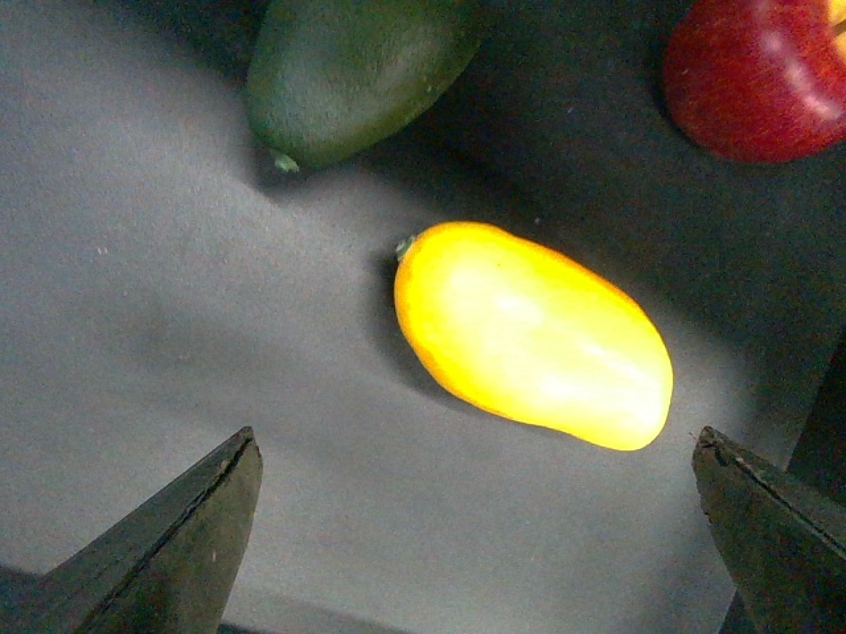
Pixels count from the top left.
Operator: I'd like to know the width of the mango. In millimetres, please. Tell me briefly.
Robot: Close to 59 mm.
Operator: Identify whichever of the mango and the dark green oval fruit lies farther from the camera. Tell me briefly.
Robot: The mango is farther.
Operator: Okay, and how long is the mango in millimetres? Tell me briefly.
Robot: It measures roughly 106 mm.
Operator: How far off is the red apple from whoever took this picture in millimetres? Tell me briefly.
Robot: Its depth is about 179 mm.
